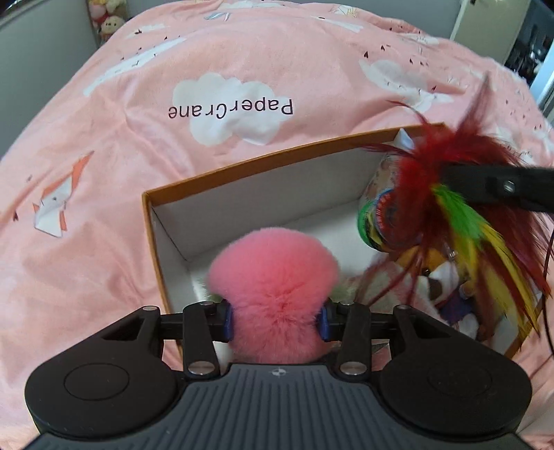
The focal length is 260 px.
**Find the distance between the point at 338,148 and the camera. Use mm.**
195

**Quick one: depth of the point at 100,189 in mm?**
247

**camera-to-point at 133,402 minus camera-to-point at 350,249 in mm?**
-224

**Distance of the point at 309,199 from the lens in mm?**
249

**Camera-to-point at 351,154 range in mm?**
209

